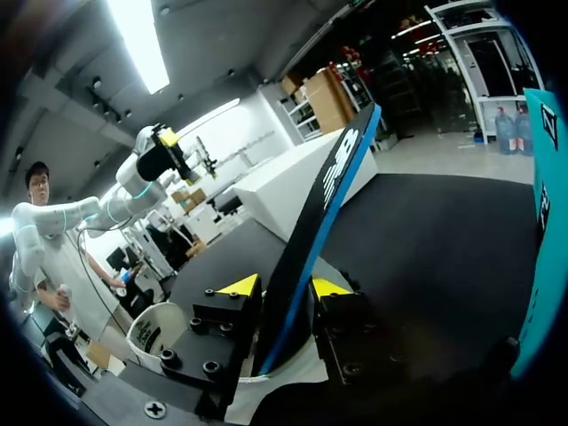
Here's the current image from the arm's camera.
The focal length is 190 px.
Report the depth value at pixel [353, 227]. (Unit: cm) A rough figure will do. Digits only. 33
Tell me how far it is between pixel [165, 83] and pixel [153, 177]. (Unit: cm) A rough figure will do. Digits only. 239
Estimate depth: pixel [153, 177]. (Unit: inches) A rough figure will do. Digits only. 13
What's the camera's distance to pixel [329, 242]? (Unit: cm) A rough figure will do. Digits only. 33
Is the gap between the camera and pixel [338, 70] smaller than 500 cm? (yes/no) yes
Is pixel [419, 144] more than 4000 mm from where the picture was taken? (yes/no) no
